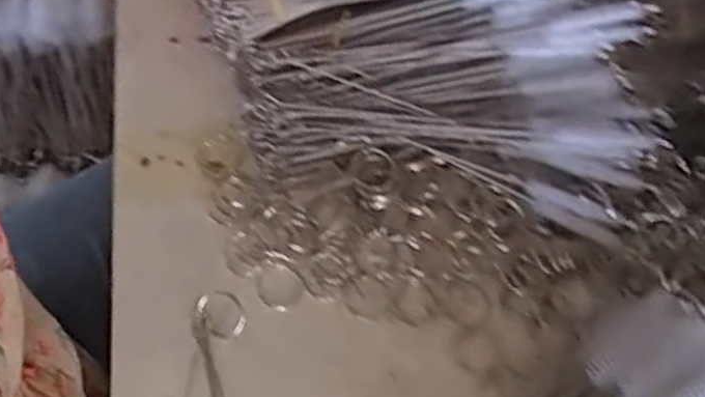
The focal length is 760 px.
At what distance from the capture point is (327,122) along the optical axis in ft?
1.428

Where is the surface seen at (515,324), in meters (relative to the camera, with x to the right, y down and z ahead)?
(0.084, 0.065, 0.403)

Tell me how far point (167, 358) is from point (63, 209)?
0.177 metres

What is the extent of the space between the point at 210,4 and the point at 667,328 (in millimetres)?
302

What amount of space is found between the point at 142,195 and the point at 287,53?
0.390ft

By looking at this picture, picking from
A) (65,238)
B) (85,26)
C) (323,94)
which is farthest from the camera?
(85,26)

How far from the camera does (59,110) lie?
2.592ft

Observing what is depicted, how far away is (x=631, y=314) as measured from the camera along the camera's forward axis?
0.393m

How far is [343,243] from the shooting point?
0.416 meters

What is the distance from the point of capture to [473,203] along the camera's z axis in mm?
427

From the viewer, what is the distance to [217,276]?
40.6cm

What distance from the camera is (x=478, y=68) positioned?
1.470 feet

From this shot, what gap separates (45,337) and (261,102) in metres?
0.175

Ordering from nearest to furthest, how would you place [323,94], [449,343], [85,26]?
[449,343] < [323,94] < [85,26]

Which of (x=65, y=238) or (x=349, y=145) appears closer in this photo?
(x=349, y=145)

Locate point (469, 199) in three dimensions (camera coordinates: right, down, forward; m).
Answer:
(0.064, 0.000, 0.429)

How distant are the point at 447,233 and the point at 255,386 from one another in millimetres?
130

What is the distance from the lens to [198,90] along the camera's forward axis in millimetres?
460

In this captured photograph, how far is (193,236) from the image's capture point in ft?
1.366

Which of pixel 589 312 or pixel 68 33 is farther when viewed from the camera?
pixel 68 33

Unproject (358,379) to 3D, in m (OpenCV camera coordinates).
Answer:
(0.002, 0.090, 0.386)

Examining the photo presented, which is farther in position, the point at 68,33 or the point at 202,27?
the point at 68,33

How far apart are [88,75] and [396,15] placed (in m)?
0.458
